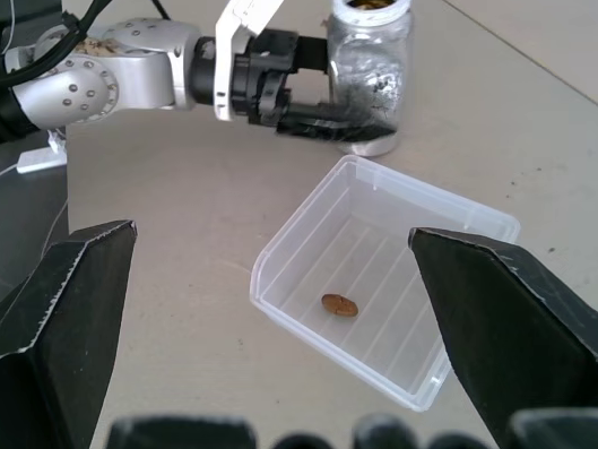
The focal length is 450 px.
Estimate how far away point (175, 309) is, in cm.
27.4
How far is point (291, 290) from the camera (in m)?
0.266
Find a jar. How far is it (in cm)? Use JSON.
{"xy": [370, 20], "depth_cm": 26.2}
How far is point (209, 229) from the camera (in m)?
0.307
